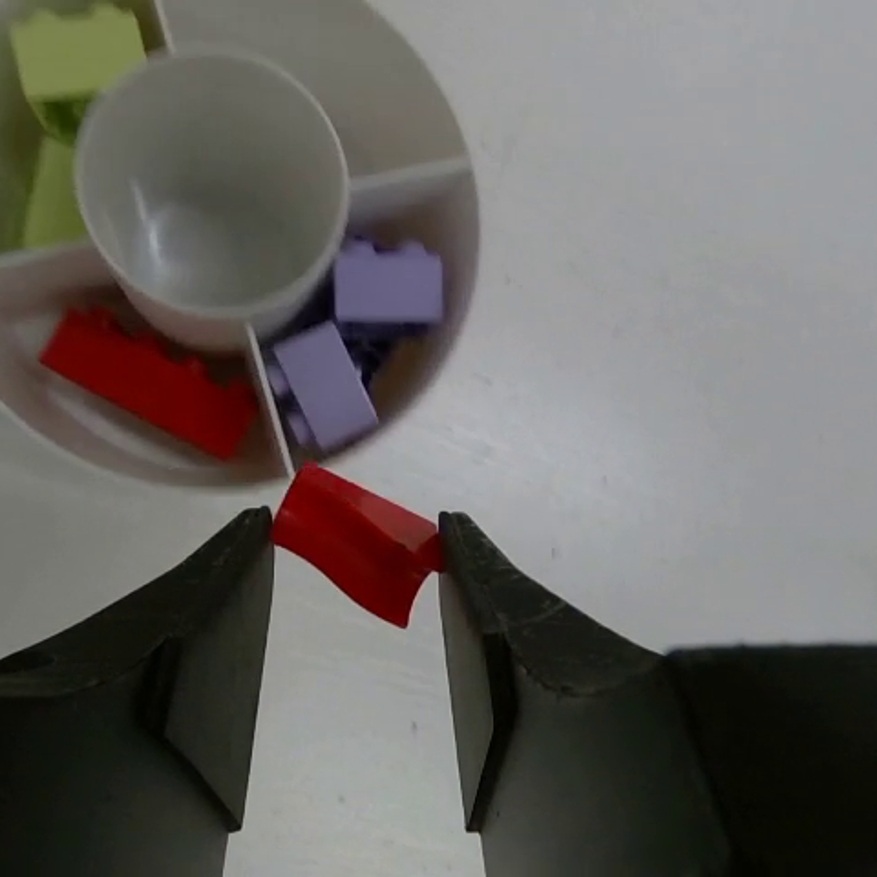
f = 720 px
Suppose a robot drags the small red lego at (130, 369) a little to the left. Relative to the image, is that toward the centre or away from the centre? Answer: away from the centre
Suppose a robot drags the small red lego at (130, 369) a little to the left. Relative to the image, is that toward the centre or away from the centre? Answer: away from the centre
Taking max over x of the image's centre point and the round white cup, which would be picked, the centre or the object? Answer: the centre
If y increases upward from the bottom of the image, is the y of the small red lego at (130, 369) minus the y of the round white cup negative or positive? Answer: negative
